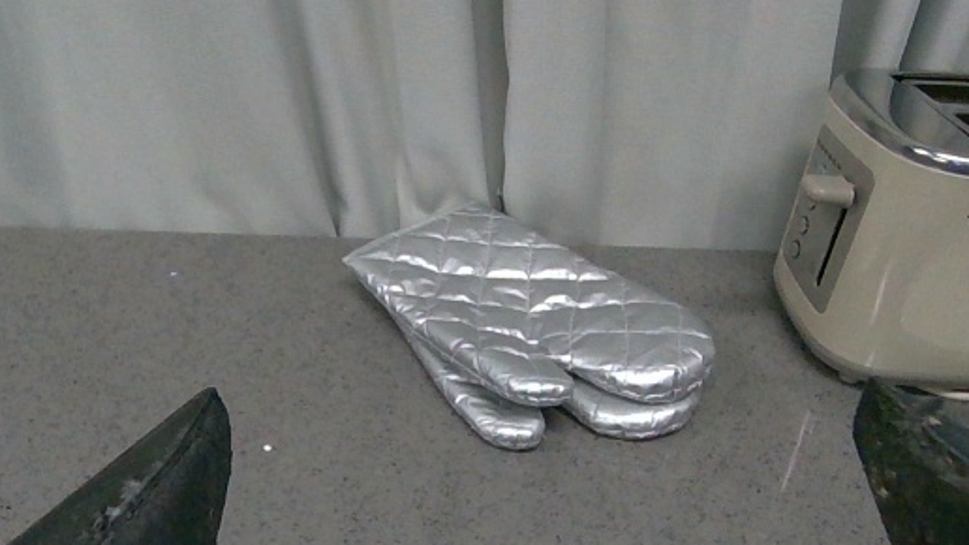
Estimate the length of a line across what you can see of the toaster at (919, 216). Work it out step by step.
True size ≈ 23.5 cm
Edges: (919, 74), (919, 386)
Apparent size = 386 - 74 = 312 px
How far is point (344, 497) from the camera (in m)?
0.446
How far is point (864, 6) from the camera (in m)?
0.586
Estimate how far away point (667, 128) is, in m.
0.646
